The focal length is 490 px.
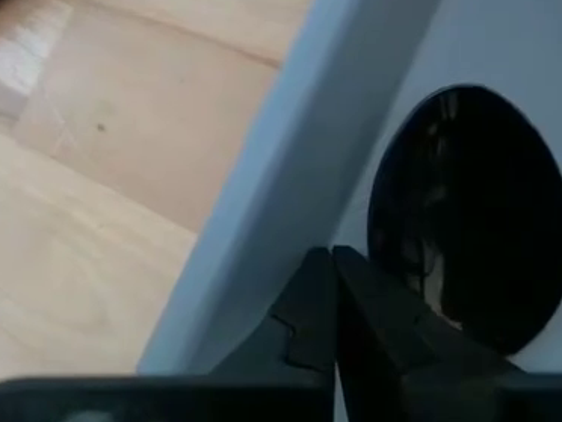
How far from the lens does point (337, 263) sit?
0.094 metres

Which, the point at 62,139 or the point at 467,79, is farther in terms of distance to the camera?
the point at 62,139

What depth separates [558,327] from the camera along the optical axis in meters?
0.098

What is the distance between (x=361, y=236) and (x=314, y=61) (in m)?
0.041

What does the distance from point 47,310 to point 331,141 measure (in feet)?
0.288

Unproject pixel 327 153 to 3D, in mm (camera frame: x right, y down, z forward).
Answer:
(10, -13, 107)

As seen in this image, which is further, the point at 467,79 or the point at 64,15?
the point at 64,15

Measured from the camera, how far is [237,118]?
0.123 metres

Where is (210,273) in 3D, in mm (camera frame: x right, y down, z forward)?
(-14, 12, 100)

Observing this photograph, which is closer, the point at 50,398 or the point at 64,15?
the point at 50,398

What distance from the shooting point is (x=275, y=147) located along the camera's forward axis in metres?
0.100

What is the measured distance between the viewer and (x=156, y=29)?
0.134 m

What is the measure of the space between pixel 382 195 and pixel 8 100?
0.375ft

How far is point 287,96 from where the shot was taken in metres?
0.101

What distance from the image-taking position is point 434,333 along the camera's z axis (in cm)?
6.7

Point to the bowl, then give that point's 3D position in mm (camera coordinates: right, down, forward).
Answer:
[482, 212], at (42, 0, 101)

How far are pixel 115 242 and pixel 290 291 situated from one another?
0.065 m

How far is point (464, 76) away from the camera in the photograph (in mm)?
109
